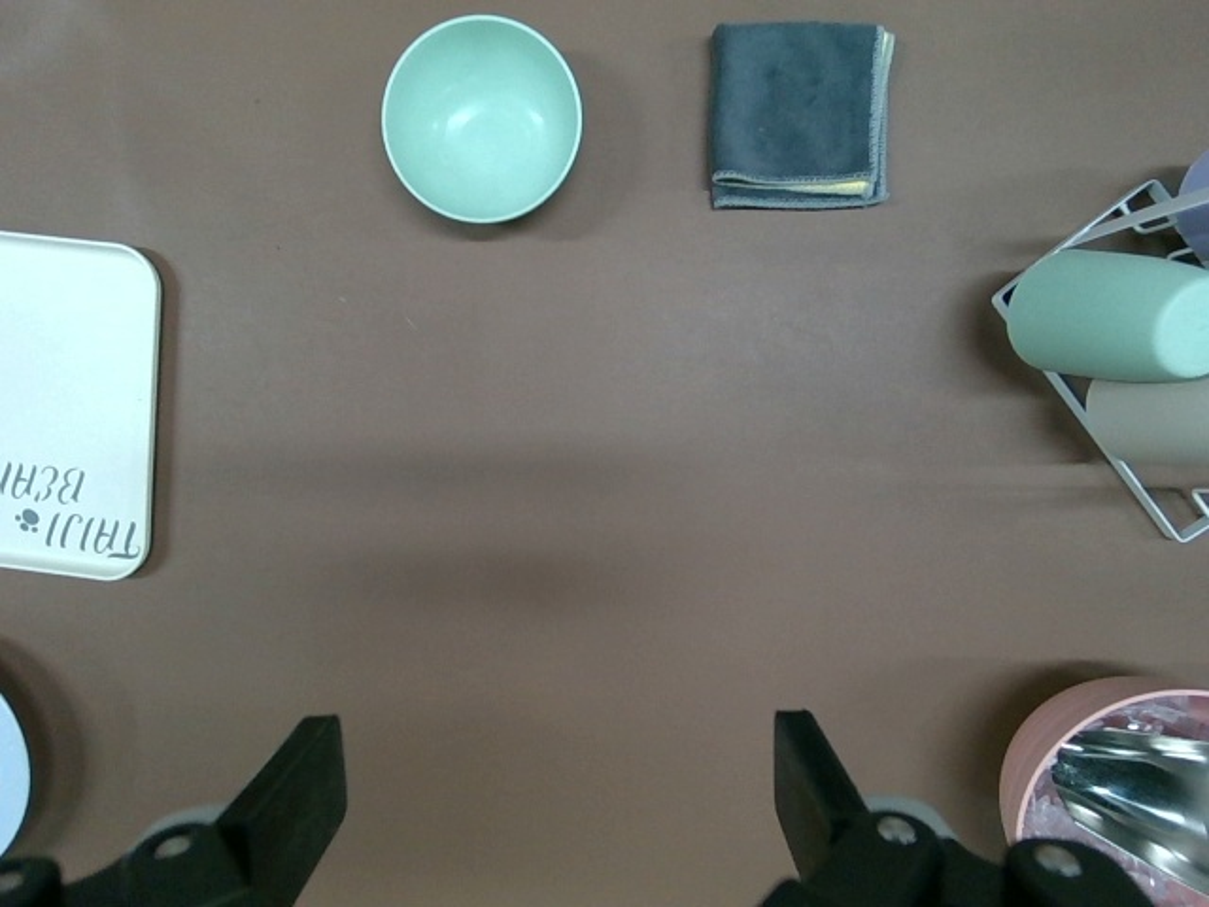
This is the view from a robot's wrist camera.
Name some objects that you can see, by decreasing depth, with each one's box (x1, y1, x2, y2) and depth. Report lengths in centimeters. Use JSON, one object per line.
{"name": "white tray", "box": [0, 232, 161, 580], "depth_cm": 57.0}
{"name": "mint green bowl", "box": [382, 15, 582, 223], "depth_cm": 52.6}
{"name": "folded blue-gray cloth", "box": [708, 23, 894, 210], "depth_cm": 50.9}
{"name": "pink bowl", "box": [999, 676, 1209, 843], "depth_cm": 48.7}
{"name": "white wire rack", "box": [992, 180, 1209, 542], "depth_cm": 44.8}
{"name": "green cup", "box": [1007, 249, 1209, 382], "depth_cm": 41.9}

